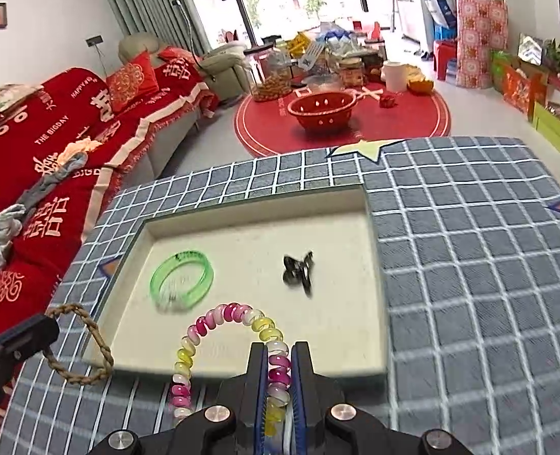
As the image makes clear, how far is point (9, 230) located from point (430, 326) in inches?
49.34

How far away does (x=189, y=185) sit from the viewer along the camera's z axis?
514mm

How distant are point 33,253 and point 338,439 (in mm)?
1110

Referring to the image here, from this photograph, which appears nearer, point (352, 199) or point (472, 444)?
point (472, 444)

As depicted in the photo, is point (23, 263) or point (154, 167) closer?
point (23, 263)

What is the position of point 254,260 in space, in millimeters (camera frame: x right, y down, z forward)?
(-27, 35, 333)

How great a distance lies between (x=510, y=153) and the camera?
0.374m

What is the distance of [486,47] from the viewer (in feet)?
5.553

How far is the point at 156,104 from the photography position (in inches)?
65.28

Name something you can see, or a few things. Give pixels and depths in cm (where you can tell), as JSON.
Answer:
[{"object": "green bangle", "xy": [182, 280]}, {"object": "grey checked cloth", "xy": [514, 283], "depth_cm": 23.1}, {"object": "shallow cream tray", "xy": [374, 283]}]

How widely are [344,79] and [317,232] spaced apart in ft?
2.915

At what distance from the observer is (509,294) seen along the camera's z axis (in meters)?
0.226

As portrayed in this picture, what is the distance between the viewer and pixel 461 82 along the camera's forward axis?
77.31 inches

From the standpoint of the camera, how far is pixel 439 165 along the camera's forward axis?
0.386 meters

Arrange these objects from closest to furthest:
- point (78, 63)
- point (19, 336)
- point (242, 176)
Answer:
1. point (19, 336)
2. point (242, 176)
3. point (78, 63)

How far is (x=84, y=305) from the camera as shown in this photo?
362 mm

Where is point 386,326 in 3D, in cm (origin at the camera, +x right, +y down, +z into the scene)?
(7.7, 7.0, 20.8)

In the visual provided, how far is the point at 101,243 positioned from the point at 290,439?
430 millimetres
